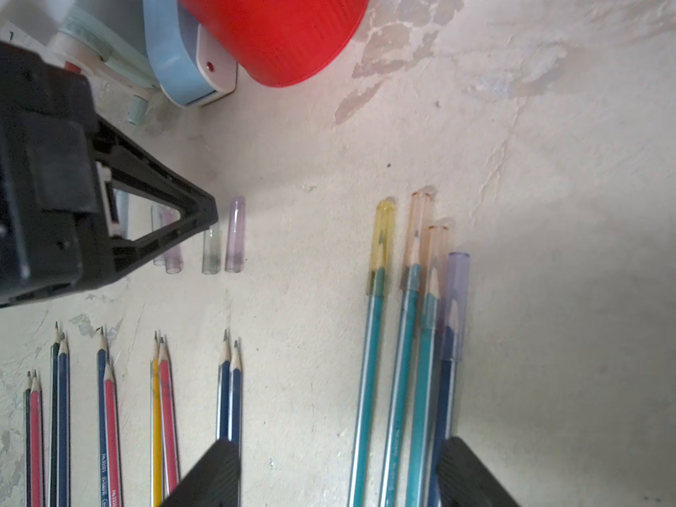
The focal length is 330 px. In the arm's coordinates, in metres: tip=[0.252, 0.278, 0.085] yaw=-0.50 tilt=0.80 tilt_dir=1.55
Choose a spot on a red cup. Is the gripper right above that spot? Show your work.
Red cup: pixel (280, 30)
Where the gripper would land: (403, 422)
Offset right in the picture ≈ -0.055 m
Offset up in the picture ≈ 0.203 m
Picture right, in the arm's axes = (cos(yaw), sin(yaw)) = (cos(-0.50), sin(-0.50)) = (0.878, -0.479)
Picture up, in the arm's axes = (-sin(yaw), cos(yaw)) = (0.479, 0.878)
Move = offset right × picture right + offset up × picture up = -0.055 × (0.878, -0.479) + 0.203 × (0.479, 0.878) = (0.049, 0.205) m
Goal = tip + move = (0.252, 0.278) + (0.049, 0.205) = (0.301, 0.483) m
Distance to move = √(0.049² + 0.205²) = 0.211 m
Lined up (within 0.02 m)? 0.211 ≥ 0.02, so no
